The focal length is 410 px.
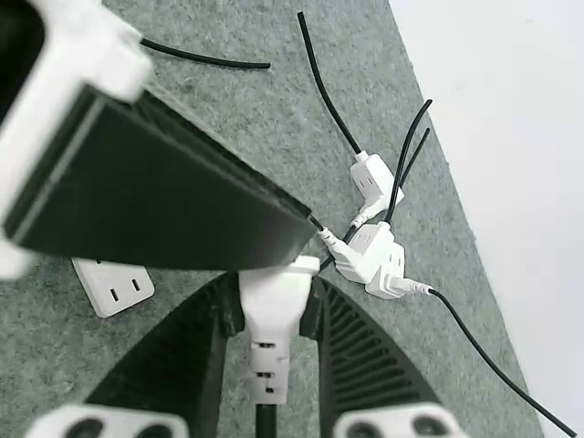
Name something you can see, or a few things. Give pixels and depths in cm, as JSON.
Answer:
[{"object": "held plug", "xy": [271, 329], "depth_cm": 12.1}]

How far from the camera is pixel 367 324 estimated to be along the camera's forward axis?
10.7 cm

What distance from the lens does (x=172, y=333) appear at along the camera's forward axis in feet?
0.336

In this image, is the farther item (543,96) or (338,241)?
(543,96)

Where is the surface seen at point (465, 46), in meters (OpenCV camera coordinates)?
(0.211, -0.202, 0.497)

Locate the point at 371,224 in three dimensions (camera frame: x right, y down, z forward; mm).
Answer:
(80, 8, 402)

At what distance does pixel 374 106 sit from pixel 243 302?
1.260 ft

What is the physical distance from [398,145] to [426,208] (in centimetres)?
7.8

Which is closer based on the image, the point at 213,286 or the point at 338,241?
the point at 213,286

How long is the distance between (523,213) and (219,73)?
0.380 m

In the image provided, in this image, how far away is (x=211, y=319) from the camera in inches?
4.31

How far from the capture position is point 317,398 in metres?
0.316

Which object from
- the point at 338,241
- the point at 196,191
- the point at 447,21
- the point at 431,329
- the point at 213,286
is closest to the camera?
the point at 196,191

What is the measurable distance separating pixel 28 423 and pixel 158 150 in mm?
222

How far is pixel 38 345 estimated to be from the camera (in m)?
0.224

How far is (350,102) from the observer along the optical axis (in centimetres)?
43.5

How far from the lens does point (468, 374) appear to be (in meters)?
0.437

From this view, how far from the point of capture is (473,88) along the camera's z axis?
0.501 meters
